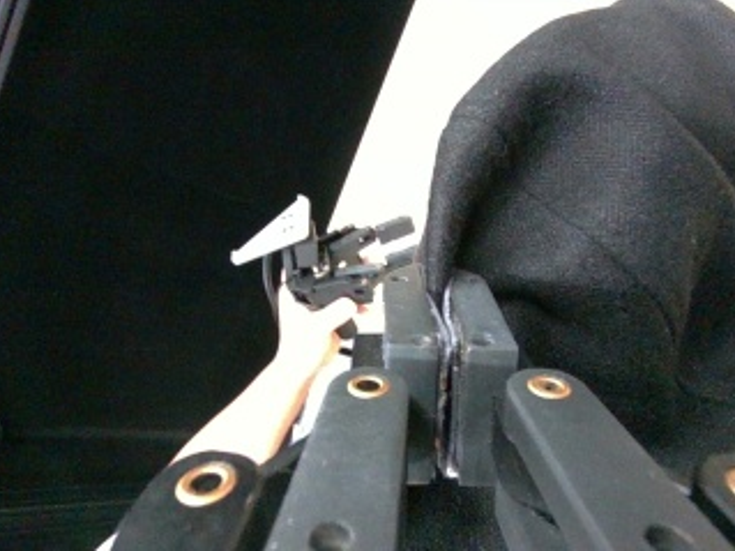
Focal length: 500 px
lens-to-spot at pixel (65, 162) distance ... 111.2 centimeters
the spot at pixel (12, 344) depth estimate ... 119.7 centimeters
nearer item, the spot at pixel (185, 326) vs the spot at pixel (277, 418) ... The spot at pixel (277, 418)
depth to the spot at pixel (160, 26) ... 111.3 centimeters
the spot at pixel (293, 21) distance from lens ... 125.8 centimeters
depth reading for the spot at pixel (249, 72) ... 124.5 centimeters
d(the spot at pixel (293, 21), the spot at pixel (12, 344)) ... 102.9 centimeters
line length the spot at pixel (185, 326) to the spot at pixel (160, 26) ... 74.7 centimeters
